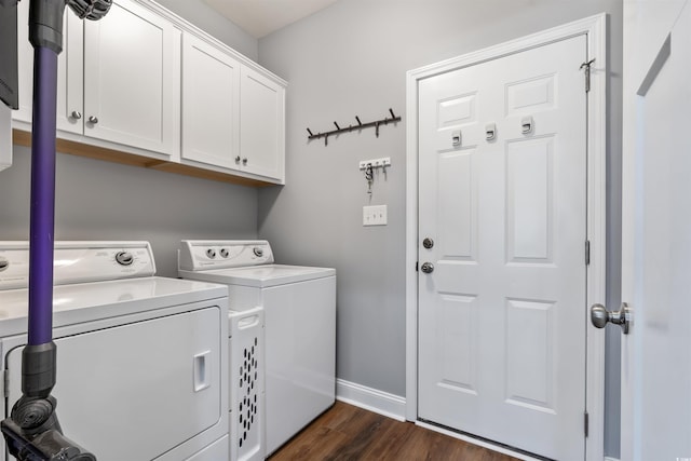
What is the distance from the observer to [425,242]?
73.4 inches

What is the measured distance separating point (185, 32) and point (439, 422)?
262 cm

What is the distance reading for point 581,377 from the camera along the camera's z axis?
4.82 ft

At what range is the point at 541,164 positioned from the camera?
61.7 inches

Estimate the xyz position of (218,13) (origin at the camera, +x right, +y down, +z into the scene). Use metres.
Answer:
(-0.92, -1.57, 2.32)

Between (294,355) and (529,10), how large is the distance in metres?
2.16

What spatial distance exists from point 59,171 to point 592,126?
8.30ft

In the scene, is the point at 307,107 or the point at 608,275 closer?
the point at 608,275

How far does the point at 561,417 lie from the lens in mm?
1512

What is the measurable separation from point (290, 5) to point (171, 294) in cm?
213

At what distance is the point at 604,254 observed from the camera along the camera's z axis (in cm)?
142

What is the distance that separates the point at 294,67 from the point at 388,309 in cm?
190

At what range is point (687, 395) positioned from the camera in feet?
1.21

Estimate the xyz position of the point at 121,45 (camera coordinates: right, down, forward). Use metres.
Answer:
(-1.06, -0.88, 1.52)

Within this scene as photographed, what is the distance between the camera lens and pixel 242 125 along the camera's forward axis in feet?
6.98

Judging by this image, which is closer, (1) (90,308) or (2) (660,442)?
(2) (660,442)

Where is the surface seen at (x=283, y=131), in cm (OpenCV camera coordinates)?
(-47, -75, 244)

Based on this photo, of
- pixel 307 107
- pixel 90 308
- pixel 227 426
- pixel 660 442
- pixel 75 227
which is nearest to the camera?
pixel 660 442

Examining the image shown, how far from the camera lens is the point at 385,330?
2.01 meters

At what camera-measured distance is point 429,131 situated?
1864 mm

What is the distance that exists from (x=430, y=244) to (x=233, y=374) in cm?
121

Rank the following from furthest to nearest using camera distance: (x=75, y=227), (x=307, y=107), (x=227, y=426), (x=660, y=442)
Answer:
1. (x=307, y=107)
2. (x=75, y=227)
3. (x=227, y=426)
4. (x=660, y=442)

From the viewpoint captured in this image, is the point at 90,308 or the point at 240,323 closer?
the point at 90,308
